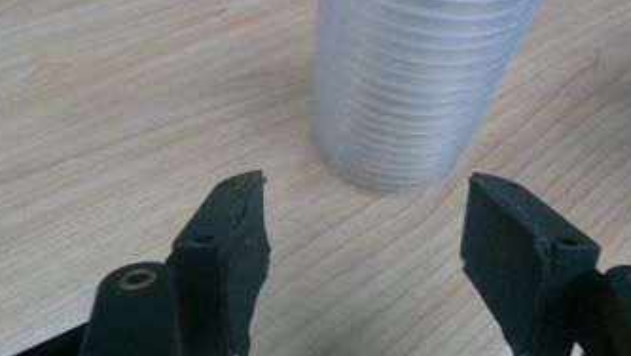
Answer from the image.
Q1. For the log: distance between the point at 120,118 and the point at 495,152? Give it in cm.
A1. 17.8 cm

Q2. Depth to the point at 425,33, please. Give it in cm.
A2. 11.3 cm

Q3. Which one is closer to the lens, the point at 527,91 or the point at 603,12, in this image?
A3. the point at 527,91

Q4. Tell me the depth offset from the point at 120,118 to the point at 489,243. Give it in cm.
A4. -10.6 cm

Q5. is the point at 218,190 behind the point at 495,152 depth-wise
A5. no

